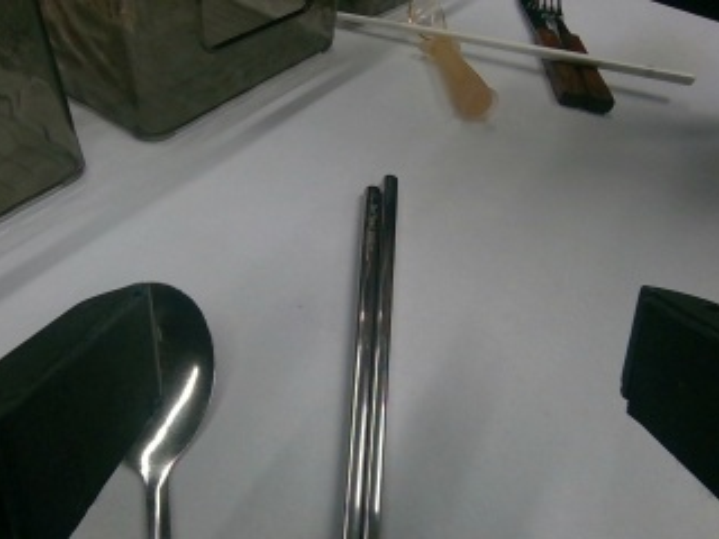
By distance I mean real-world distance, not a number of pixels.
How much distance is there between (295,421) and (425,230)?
10.2 cm

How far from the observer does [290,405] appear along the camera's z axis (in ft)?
0.485

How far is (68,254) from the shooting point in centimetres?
16.9

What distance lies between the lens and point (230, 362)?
0.503ft

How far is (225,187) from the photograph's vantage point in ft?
0.676

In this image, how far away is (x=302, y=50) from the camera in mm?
279

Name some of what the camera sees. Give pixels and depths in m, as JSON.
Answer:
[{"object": "amber spoon", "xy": [459, 75], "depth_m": 0.284}, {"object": "metal spoon", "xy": [174, 414], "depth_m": 0.134}, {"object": "wooden-handled fork", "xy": [569, 68], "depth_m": 0.324}]

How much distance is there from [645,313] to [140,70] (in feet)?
0.638

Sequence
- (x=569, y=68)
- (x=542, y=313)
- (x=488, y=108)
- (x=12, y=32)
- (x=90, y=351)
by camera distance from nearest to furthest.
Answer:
(x=90, y=351)
(x=12, y=32)
(x=542, y=313)
(x=488, y=108)
(x=569, y=68)

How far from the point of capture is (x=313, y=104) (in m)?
0.259

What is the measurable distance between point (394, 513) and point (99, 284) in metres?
0.120

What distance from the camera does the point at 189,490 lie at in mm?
127

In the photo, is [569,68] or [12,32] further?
[569,68]

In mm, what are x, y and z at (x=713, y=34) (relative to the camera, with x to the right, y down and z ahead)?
(320, -212, 446)

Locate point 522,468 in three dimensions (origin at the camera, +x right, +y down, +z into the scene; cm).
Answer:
(4.9, 6.0, 14.8)

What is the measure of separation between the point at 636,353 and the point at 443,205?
0.487 ft

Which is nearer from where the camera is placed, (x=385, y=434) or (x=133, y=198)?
(x=385, y=434)

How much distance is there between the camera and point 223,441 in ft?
0.450
